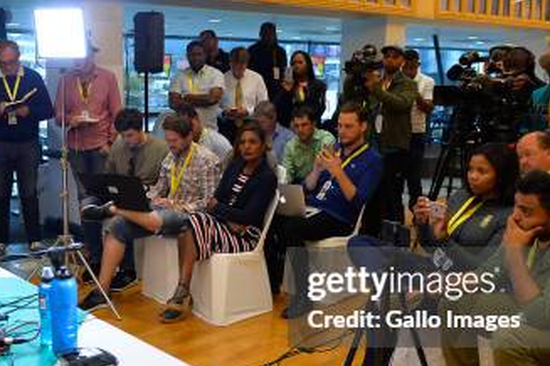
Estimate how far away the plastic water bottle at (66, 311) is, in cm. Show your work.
Opposite edges: (62, 266), (66, 355)
Actual span ≈ 23.7 cm
Apparent span = √((66 - 62)² + (355 - 266)²) = 89 px
Focal length ≈ 680 px
Distance = focal length · actual span / apparent span = 680 · 23.7 / 89 = 181.1 cm
